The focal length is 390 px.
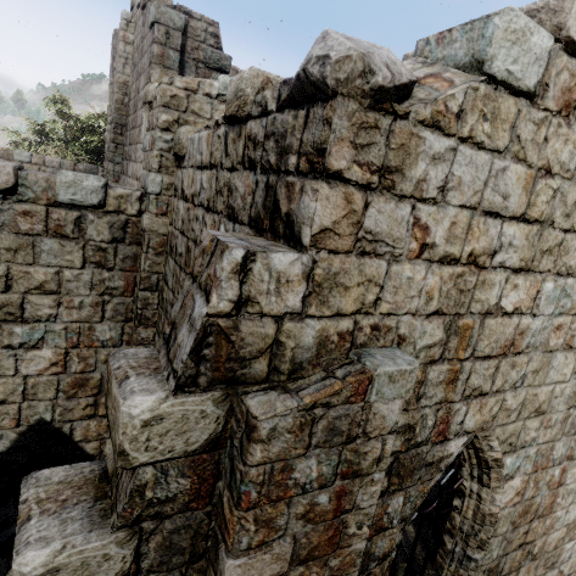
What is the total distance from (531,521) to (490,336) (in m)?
3.97

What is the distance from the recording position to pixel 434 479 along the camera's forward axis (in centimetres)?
421

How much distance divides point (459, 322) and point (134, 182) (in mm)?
9978

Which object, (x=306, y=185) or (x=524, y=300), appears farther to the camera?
(x=524, y=300)

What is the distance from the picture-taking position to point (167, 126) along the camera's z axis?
6.19 meters

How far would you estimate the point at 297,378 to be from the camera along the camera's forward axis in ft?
9.30

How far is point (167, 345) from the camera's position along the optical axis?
2818mm

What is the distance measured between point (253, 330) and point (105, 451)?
675cm

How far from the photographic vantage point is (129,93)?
13423mm

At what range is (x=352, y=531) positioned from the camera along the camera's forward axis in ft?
10.4

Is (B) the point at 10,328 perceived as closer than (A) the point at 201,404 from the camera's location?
No

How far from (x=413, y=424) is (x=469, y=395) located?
31.9 inches

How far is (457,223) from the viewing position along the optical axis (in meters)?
3.15

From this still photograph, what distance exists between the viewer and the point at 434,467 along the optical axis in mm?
4138

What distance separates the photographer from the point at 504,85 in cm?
291

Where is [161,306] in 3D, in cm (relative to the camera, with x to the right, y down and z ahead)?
(-215, 31, 678)

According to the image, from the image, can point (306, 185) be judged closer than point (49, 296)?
Yes

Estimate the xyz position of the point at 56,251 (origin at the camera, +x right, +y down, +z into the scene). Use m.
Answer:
(-3.65, -0.58, 6.34)

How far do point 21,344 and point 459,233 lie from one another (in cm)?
675

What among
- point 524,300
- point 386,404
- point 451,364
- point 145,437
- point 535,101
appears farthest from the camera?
point 524,300

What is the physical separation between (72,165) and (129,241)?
1429 cm

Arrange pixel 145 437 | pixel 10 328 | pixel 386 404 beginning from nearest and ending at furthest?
pixel 145 437, pixel 386 404, pixel 10 328

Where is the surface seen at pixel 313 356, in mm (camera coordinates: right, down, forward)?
(193, 497, 2843)
